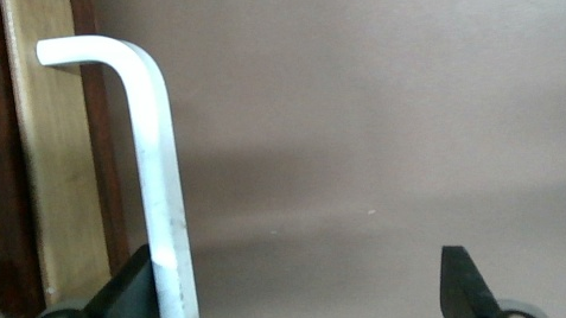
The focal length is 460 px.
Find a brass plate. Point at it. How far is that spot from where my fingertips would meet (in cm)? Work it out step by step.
Where the fingertips would meet: at (305, 273), depth ≈ 16.4 cm
Brass plate: at (37, 11), depth ≈ 14.4 cm
Ahead = object depth − fingertip depth = 14.4 − 16.4 = -2.0 cm
Right of the fingertips ≈ -8.4 cm
Down from the fingertips ≈ -9.0 cm
Straight-line distance = √(ahead² + right² + down²) = √((-2.0)² + (-8.4)² + (-9.0)²) = 12.5 cm
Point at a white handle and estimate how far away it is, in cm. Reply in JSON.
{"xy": [139, 74], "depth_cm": 13.4}
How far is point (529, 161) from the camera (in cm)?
26.9
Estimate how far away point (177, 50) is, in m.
0.281
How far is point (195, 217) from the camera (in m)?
0.285
